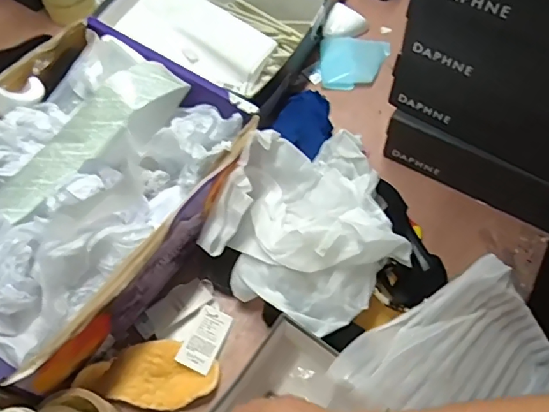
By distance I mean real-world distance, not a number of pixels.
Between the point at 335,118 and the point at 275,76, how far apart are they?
0.128m

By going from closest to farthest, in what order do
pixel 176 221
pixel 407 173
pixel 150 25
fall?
pixel 176 221, pixel 407 173, pixel 150 25

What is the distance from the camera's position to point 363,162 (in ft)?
2.144

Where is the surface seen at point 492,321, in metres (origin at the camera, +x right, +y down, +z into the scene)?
(0.220, 0.116, 0.511)

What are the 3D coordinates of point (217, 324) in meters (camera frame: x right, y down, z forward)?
(-0.071, 0.149, 0.634)

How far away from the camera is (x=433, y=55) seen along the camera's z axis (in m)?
0.584

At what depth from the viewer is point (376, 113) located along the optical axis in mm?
806

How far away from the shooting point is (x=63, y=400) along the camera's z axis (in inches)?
20.12

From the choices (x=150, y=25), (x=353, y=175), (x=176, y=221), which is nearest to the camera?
(x=176, y=221)

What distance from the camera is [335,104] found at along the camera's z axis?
802 millimetres

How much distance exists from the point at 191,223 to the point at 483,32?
385mm

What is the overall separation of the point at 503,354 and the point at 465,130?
0.280 meters

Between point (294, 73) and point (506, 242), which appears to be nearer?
point (506, 242)

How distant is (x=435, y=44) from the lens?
567 millimetres

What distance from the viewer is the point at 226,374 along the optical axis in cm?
60.4

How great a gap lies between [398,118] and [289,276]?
10.47 inches

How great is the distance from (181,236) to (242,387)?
194 mm

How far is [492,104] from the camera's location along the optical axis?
1.935ft

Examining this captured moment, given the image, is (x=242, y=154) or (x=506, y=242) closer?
(x=242, y=154)

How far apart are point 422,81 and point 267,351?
384mm

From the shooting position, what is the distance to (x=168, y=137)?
58.7 cm

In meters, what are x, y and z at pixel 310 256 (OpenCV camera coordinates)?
(0.041, 0.058, 0.583)

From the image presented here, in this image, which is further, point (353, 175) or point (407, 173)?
point (407, 173)
